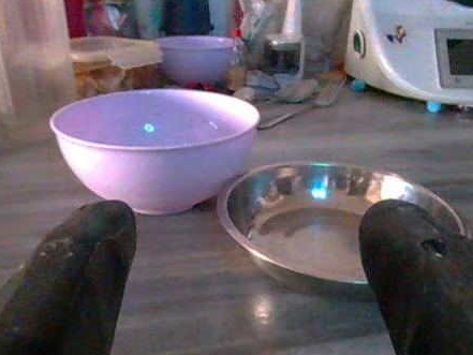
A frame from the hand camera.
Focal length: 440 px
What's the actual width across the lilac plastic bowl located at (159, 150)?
approximately 11.7 cm
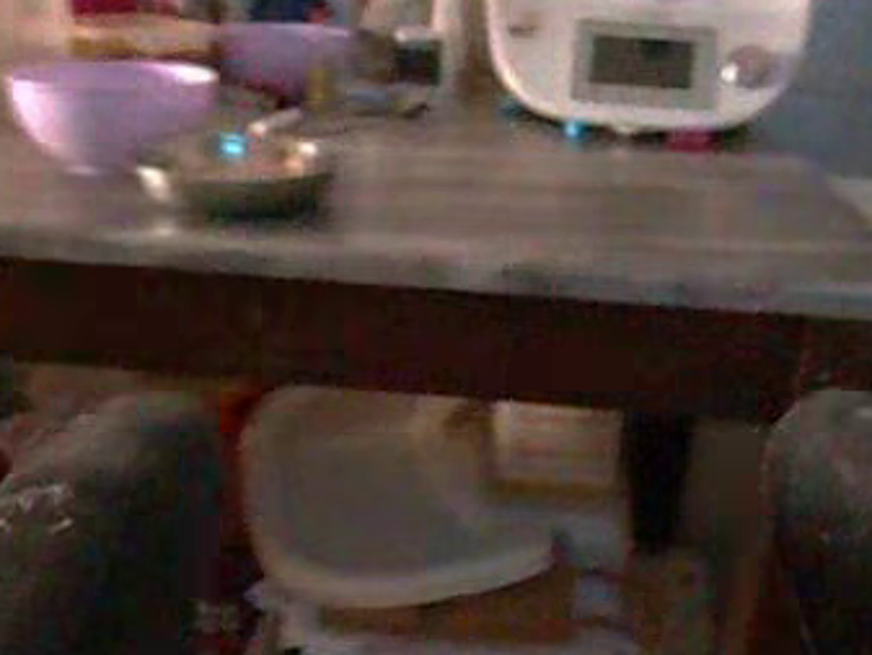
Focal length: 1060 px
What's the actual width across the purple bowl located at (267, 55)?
approximately 6.8 cm
